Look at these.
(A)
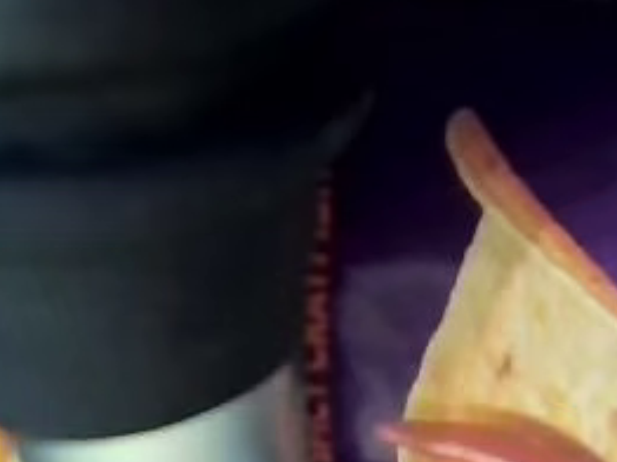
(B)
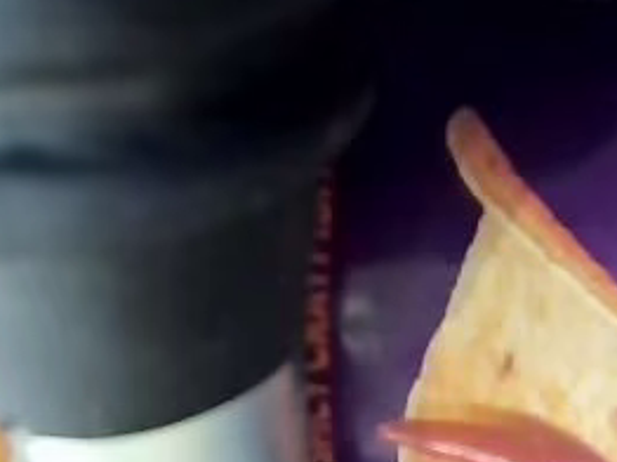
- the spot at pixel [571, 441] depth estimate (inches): 3
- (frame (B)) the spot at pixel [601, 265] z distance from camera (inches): 3
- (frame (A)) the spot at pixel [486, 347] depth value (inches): 3
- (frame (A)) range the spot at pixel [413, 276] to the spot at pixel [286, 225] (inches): 1
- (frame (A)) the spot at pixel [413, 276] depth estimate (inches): 3
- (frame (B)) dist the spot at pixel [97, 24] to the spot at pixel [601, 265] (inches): 2
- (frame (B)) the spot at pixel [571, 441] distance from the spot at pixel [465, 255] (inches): 1
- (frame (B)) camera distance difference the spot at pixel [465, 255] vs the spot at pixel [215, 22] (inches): 1
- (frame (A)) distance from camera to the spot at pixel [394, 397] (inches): 3
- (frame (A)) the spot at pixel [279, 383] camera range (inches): 3
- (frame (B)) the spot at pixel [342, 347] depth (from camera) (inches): 3
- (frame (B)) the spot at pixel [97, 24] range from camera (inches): 2
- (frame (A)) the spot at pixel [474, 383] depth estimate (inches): 3
